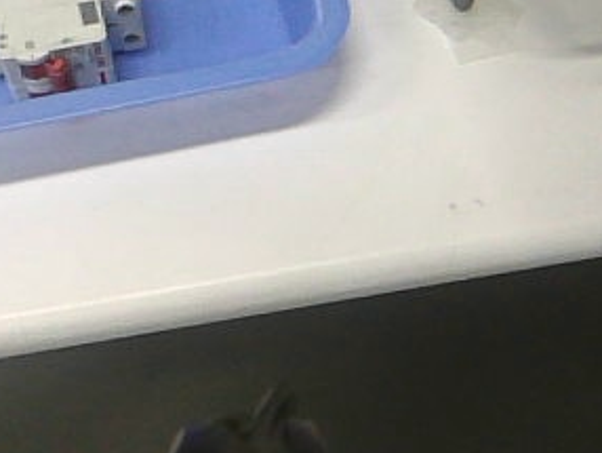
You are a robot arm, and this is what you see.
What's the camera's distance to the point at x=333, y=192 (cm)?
41.7
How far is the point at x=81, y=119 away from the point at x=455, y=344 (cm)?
81.5
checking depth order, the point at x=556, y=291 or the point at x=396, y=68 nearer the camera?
point at x=396, y=68
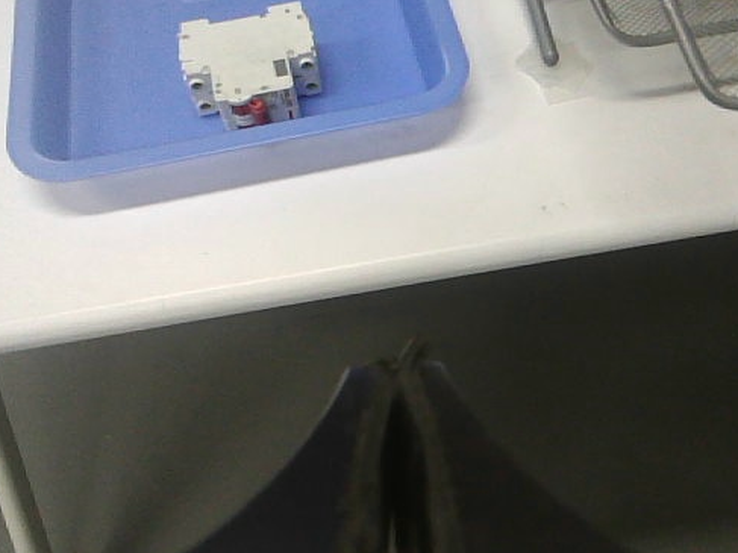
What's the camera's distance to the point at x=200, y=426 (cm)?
116.5
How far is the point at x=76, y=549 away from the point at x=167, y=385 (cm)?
25.7
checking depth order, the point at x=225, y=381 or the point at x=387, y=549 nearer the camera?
point at x=387, y=549
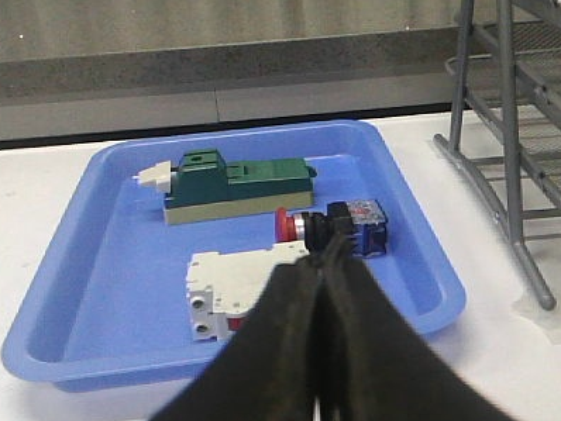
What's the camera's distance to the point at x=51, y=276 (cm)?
45.8
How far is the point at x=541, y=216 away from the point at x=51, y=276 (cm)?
33.9
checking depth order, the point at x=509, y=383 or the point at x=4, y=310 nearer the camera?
point at x=509, y=383
